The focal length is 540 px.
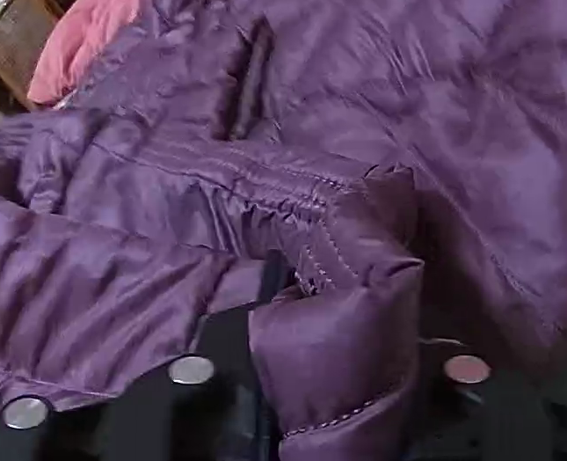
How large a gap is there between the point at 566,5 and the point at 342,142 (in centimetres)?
8.8

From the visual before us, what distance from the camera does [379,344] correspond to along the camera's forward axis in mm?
78

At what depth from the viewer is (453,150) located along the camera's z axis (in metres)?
0.150

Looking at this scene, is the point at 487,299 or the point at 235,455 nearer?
the point at 235,455

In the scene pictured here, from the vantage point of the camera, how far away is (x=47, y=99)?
871mm

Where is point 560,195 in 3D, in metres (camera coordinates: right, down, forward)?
(0.069, -0.007, 0.124)

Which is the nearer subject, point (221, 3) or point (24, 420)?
point (24, 420)

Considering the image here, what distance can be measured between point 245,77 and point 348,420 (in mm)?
191

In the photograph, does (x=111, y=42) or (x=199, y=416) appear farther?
(x=111, y=42)

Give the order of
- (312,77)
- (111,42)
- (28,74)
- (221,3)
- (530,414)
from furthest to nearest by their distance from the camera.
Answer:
(28,74) → (111,42) → (221,3) → (312,77) → (530,414)

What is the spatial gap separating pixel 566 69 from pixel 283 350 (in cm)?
11.0

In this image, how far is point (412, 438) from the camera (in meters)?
0.075

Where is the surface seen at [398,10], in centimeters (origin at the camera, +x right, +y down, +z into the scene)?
(4.4, -8.4, 19.3)

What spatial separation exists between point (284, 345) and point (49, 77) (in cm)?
92.0

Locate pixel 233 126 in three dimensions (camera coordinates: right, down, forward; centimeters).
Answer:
(-2.2, -4.4, 22.9)

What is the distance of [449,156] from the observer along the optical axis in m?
0.151

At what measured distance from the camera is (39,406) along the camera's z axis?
0.076 m

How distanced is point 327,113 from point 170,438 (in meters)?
0.149

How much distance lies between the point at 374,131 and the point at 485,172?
1.92 inches

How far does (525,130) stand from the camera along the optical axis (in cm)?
13.5

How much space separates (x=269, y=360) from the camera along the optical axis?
0.277 ft

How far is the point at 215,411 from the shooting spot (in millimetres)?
82

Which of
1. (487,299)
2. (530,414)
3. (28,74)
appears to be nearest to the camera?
(530,414)
